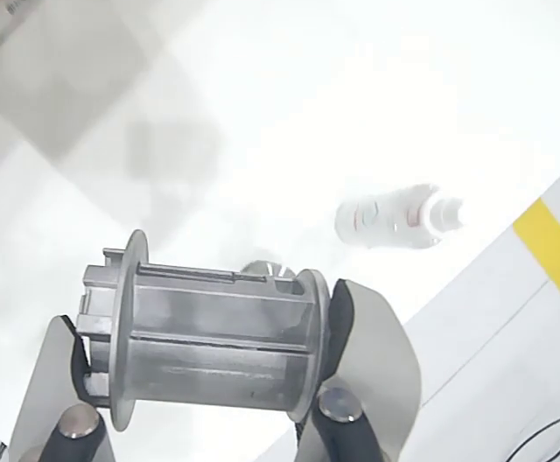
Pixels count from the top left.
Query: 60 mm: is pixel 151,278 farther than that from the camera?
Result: Yes.
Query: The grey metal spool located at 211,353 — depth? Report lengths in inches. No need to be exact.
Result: 4 in.
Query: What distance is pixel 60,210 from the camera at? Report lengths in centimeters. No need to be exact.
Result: 31 cm.
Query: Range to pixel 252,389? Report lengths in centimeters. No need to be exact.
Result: 10 cm.
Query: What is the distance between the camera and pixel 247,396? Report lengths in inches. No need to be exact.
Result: 4 in.
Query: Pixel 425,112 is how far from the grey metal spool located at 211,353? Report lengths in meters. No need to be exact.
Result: 0.33 m.
